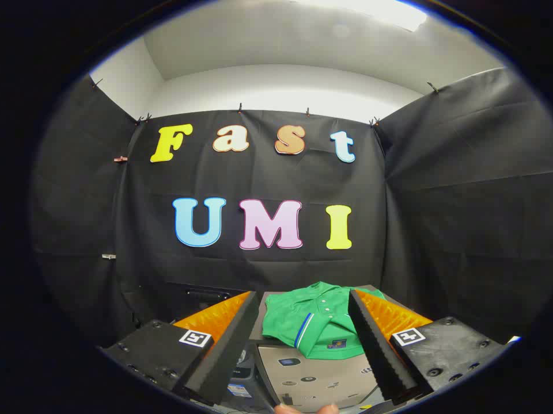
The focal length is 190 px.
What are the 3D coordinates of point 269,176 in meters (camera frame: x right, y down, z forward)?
(-0.042, -0.209, 1.106)

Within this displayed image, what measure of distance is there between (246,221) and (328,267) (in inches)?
21.73

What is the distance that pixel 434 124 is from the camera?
0.645 metres

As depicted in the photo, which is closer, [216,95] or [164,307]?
[164,307]

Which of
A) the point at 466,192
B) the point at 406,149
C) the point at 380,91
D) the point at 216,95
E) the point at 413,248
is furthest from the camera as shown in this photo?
the point at 380,91

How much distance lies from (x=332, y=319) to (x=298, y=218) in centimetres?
77.7

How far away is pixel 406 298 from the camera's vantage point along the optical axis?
2.457 feet

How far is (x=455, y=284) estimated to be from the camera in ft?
1.551

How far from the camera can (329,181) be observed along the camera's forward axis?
44.05 inches

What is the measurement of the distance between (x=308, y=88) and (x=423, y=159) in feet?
3.907

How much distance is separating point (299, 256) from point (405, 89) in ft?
8.345

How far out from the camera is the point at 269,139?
116.4 cm

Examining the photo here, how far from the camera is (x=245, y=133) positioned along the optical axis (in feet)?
3.816

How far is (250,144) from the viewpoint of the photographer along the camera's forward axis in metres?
1.144

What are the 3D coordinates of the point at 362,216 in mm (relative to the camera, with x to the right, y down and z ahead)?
(519, 64, 1057)

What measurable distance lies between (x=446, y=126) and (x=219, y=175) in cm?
130.2

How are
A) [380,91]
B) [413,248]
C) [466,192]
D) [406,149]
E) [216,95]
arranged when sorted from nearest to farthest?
[466,192]
[413,248]
[406,149]
[216,95]
[380,91]

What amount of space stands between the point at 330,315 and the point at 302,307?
0.284 feet

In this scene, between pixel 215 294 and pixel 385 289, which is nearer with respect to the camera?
pixel 215 294

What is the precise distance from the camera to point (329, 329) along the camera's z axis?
0.947 feet

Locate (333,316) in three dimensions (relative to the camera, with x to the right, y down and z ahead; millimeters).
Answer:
(111, 267, 322)

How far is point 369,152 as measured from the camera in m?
1.146

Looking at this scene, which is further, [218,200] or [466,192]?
[218,200]
